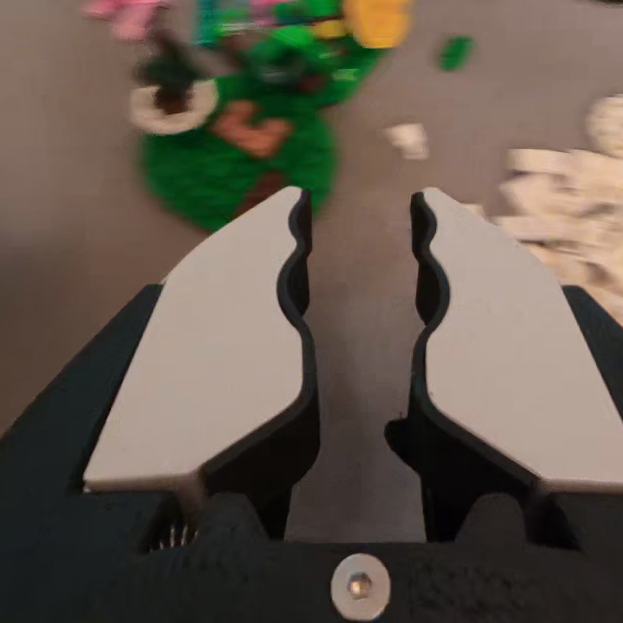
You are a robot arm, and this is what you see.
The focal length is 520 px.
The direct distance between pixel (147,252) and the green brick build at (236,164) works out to 4.7 cm.
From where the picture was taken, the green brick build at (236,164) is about 19.0 cm away.
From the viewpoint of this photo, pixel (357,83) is 19.8 cm away.
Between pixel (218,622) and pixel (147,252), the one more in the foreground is pixel (218,622).
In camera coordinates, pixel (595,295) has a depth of 15.8 cm.
